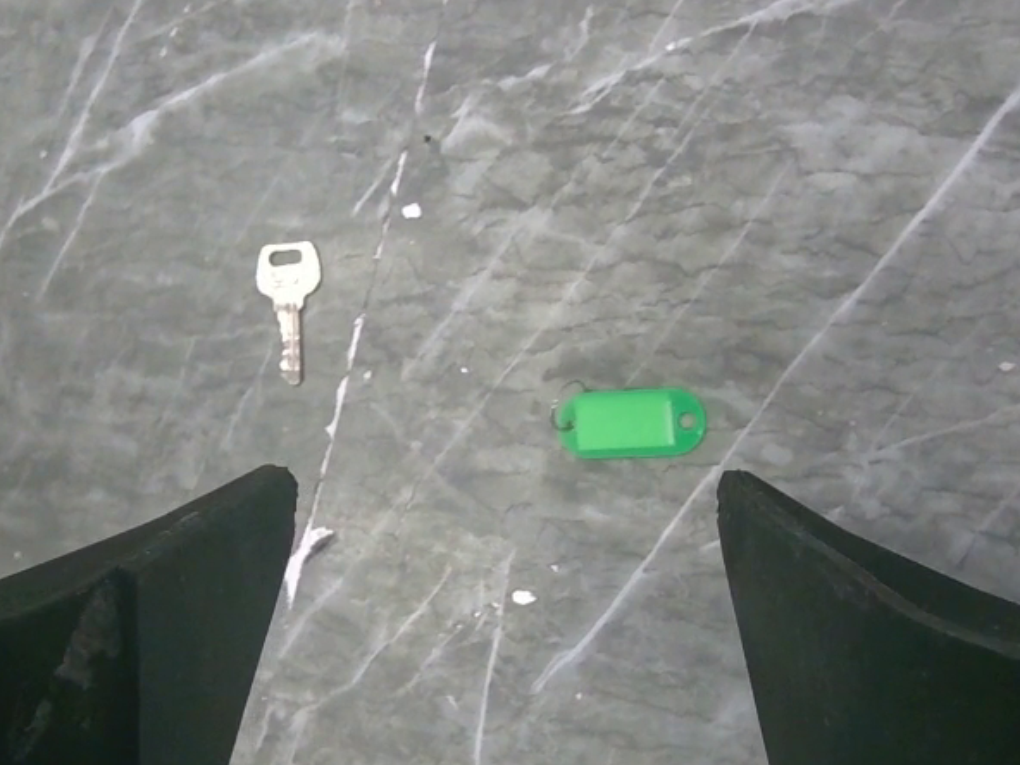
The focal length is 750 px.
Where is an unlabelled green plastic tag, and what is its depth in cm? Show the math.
Position in the image: (631, 422)
Endpoints: (555, 423), (707, 423)
Size in pixels = 707 − 555 = 152 px
Actual size ≈ 5.1 cm
Depth = focal length × actual size ÷ size in pixels = 750 × 5.1 ÷ 152 = 25.2 cm
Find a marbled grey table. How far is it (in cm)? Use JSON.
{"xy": [907, 238], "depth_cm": 23.5}
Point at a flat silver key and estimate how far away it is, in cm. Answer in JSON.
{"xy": [286, 307], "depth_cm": 28.0}
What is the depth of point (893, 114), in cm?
23.6
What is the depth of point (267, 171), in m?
0.283
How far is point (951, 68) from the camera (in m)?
0.232
